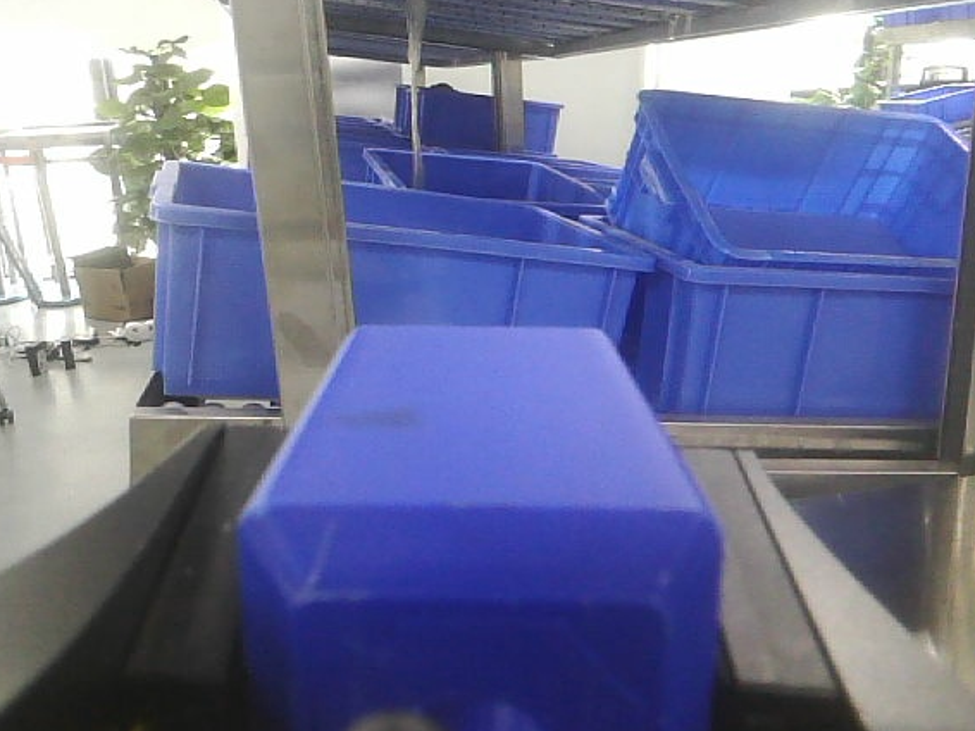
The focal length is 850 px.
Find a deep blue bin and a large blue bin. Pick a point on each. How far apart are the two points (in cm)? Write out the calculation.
Deep blue bin: at (724, 340), depth ≈ 82.2 cm
Large blue bin: at (436, 259), depth ≈ 78.8 cm
Offset in the image plane ≈ 28.8 cm
Depth offset = 82.2 − 78.8 = 3.4 cm
Straight-line distance = √(offset in the image plane² + depth offset²) = √(28.8² + 3.4²) = 29.0 cm
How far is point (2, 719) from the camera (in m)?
0.058
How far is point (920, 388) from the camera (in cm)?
87.0
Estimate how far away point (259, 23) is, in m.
0.597
